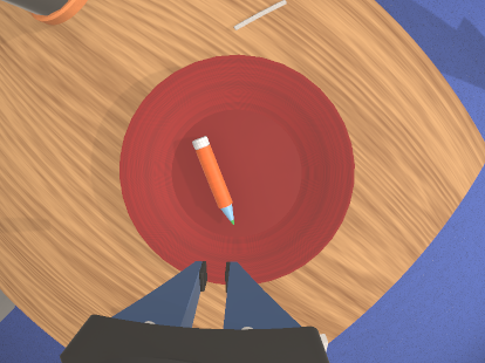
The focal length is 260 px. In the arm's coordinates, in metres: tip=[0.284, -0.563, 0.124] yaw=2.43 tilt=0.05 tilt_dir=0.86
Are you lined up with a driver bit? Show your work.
Driver bit: pixel (259, 14)
Where the gripper would land: (226, 214)
Gap right in the image ≈ 0.032 m
Gap up in the image ≈ 0.187 m
Image right, in the arm's axes = (cos(yaw), sin(yaw)) = (cos(2.43), sin(2.43)) = (-0.757, 0.653)
Image up, in the arm's axes = (-sin(yaw), cos(yaw)) = (-0.653, -0.757)
Move = gap right · image right + gap up · image up = 0.032 · (-0.757, 0.653) + 0.187 · (-0.653, -0.757) = (-0.146, -0.121) m
New position = tip + move = (0.284, -0.563) + (-0.146, -0.121) = (0.138, -0.684) m
Length of the move = √((-0.146)² + (-0.121)²) = 0.190 m
Lined up (within 0.02 m)? 0.190 ≥ 0.02, so no
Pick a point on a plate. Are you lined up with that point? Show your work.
Plate: pixel (257, 158)
Where the gripper would land: (226, 214)
Gap right in the image ≈ 0.028 m
Gap up in the image ≈ 0.050 m
Image right, in the arm's axes = (cos(yaw), sin(yaw)) = (cos(2.43), sin(2.43)) = (-0.757, 0.653)
Image up, in the arm's axes = (-sin(yaw), cos(yaw)) = (-0.653, -0.757)
Move = gap right · image right + gap up · image up = 0.028 · (-0.757, 0.653) + 0.050 · (-0.653, -0.757) = (-0.054, -0.020) m
New position = tip + move = (0.284, -0.563) + (-0.054, -0.020) = (0.230, -0.583) m
Length of the move = √((-0.054)² + (-0.020)²) = 0.058 m
Lined up (within 0.02 m)? 0.058 ≥ 0.02, so no
